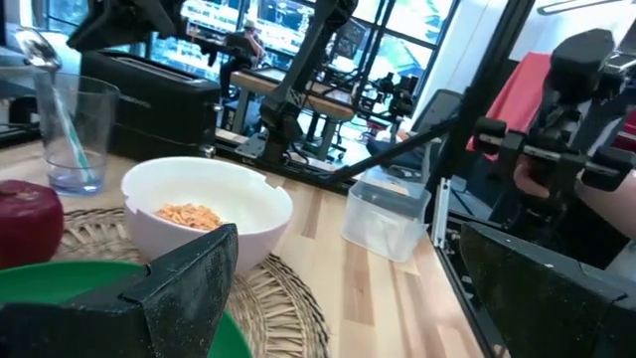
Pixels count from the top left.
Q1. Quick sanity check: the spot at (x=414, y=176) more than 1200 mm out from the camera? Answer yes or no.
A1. Yes.

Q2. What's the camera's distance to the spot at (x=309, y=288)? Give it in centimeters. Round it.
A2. Approx. 40 cm.

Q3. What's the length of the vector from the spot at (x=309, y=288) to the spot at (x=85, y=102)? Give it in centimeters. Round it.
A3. Approx. 37 cm.

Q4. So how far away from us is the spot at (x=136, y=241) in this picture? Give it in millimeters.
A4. Approx. 313 mm.

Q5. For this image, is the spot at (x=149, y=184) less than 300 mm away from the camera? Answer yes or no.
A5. No.

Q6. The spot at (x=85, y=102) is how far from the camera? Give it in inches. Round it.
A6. Approx. 16 in.

